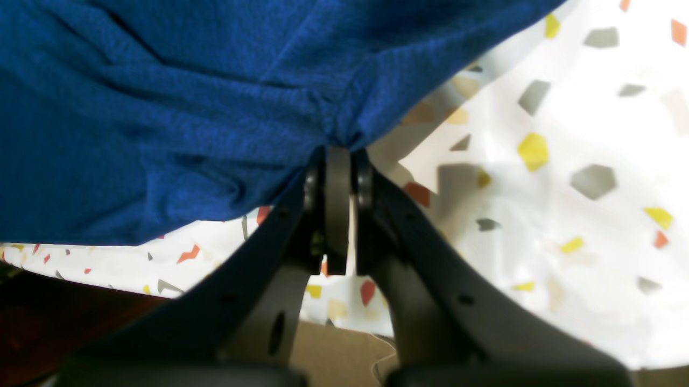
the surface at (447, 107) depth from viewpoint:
120 mm.
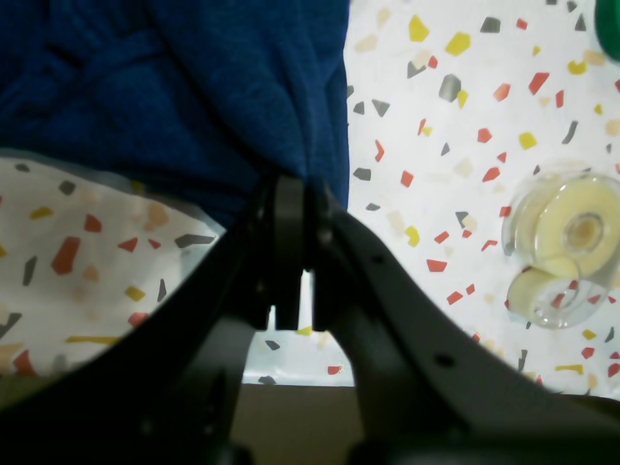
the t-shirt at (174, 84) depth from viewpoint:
144 mm.
